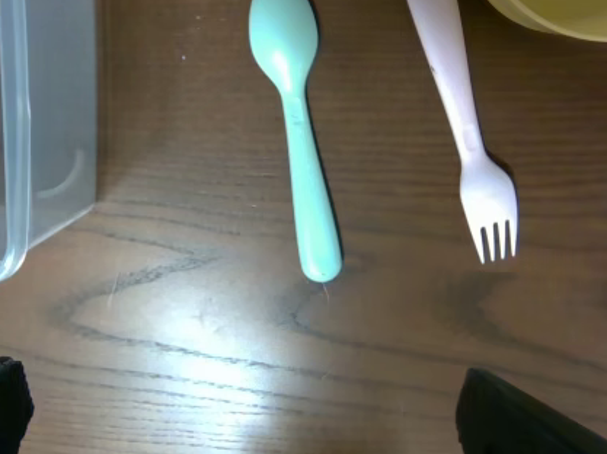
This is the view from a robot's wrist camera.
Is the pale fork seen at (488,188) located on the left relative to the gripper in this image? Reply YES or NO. NO
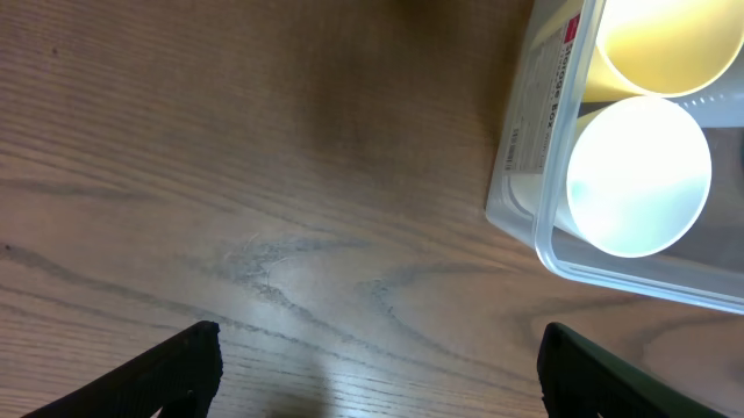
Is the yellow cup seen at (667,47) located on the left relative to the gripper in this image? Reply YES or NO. NO
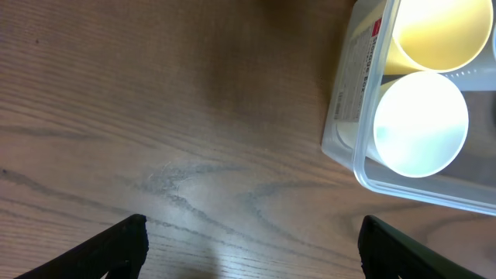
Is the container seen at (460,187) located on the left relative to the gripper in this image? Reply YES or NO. NO
